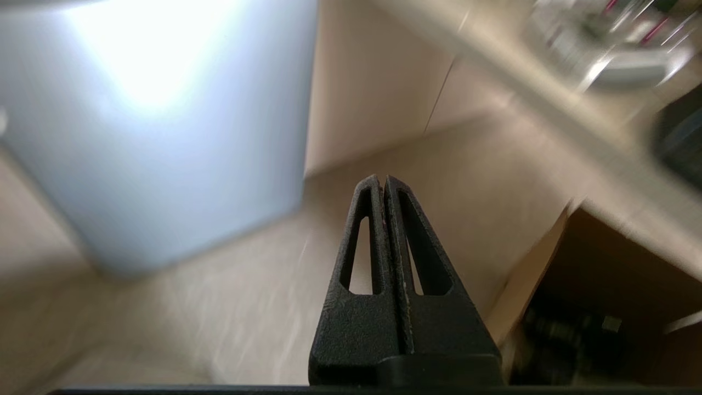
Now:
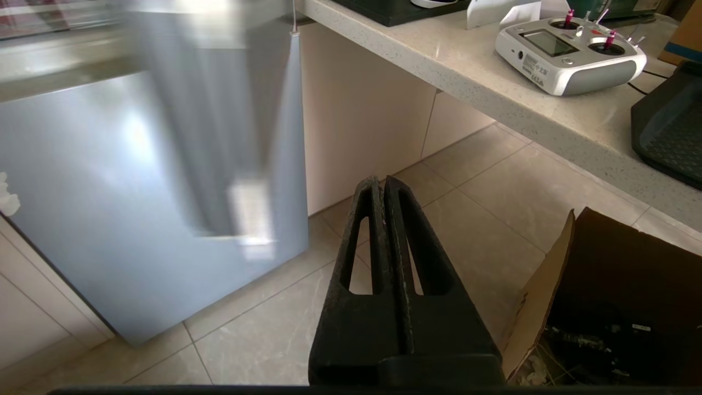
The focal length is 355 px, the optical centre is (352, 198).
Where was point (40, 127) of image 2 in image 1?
[32, 44]
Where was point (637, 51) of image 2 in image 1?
[674, 52]
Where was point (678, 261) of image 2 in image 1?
[659, 269]
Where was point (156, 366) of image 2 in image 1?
[138, 303]
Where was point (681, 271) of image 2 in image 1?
[660, 279]
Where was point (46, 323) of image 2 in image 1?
[30, 249]
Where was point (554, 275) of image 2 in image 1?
[539, 267]
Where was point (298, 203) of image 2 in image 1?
[294, 165]
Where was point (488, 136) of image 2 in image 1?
[496, 121]
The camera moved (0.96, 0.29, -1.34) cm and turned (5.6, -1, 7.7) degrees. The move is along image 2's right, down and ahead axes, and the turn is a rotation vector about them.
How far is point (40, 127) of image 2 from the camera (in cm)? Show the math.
Match in image 1: (32, 44)
Lens distortion: small
Corrected for the turn = (32, 44) rotated by (-5.6, 1, -7.7) degrees = (38, 127)
Disparity in x = 38 − 40 = -2 px, too small to triangulate
Depth by eye ≈ 57.7 cm
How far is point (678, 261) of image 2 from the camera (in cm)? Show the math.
Match in image 1: (659, 269)
Lens distortion: small
Corrected for the turn = (659, 269) rotated by (-5.6, 1, -7.7) degrees = (685, 263)
Disparity in x = 685 − 678 = 7 px, too small to triangulate
Depth by eye ≈ 97.9 cm
